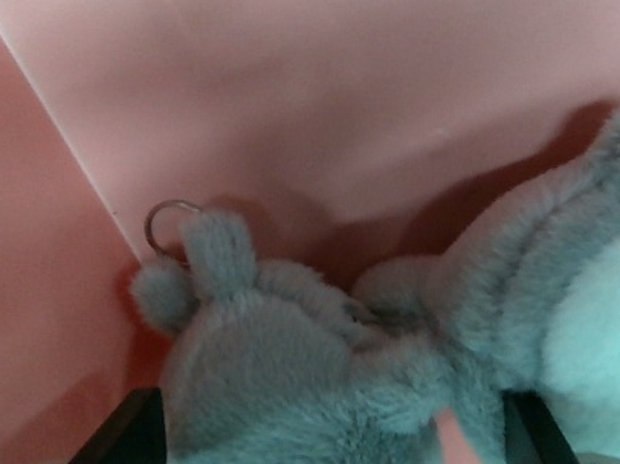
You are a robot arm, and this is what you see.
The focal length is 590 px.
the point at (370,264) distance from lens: 19.9 cm
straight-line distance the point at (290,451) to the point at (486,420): 5.0 cm
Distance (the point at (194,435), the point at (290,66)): 10.3 cm
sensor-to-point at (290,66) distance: 16.9 cm
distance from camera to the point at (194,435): 15.9 cm
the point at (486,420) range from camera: 14.9 cm
